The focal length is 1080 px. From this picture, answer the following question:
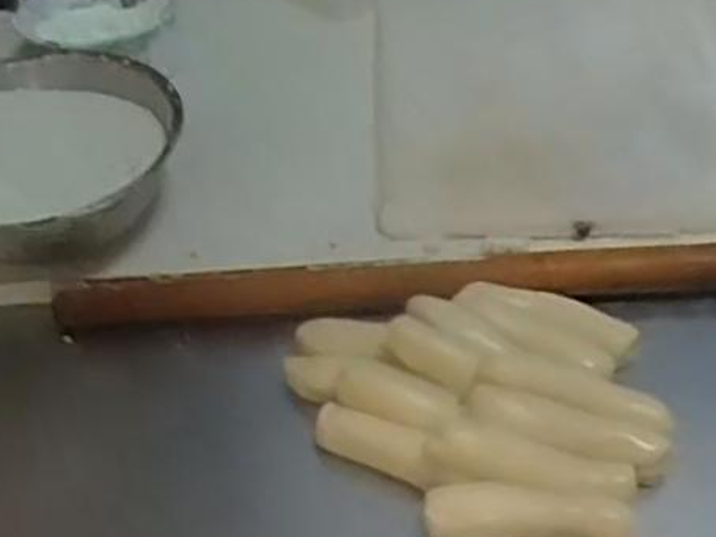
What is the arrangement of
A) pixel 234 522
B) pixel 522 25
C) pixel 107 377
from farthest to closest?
pixel 522 25
pixel 107 377
pixel 234 522

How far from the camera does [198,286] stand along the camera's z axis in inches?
28.24

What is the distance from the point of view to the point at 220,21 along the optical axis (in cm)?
96.3

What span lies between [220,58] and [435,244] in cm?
33.2

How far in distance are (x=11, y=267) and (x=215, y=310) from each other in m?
0.145

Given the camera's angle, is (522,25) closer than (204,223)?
No

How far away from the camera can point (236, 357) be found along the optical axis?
696mm

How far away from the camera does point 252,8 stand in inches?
38.23

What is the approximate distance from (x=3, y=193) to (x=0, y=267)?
5.1cm

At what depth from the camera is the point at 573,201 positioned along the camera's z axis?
0.752 meters

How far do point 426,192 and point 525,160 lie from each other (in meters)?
0.088

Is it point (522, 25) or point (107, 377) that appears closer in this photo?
point (107, 377)

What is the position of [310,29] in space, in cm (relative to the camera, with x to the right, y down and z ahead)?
(-4.3, -21.6, 98.6)

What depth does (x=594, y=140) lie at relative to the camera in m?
0.859

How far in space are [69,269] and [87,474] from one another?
16.7 centimetres

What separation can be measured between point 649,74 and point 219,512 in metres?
0.551

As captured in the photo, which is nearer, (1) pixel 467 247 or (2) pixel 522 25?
(1) pixel 467 247

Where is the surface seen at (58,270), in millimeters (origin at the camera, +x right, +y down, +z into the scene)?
(-205, 2, 737)

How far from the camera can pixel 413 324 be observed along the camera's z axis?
0.660m

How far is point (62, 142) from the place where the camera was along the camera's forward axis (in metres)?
0.760

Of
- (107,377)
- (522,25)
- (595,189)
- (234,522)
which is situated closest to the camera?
(234,522)

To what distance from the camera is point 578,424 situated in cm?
61.5

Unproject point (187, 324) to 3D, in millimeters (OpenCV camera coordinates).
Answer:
(-113, 37, 717)
